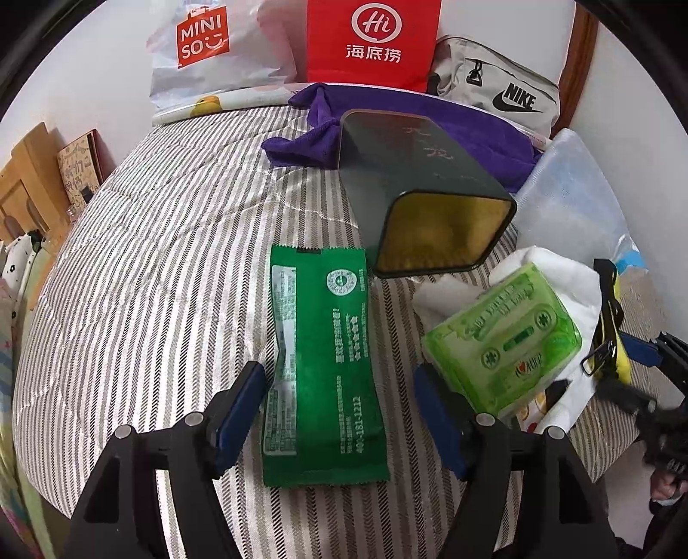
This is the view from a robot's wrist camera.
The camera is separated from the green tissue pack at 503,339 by 9.7 cm.
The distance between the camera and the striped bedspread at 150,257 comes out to 15.3 cm.
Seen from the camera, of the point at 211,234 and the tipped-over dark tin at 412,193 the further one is the point at 211,234.
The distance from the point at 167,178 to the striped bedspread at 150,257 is 11.6 cm.
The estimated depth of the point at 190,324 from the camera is 13.0 cm.
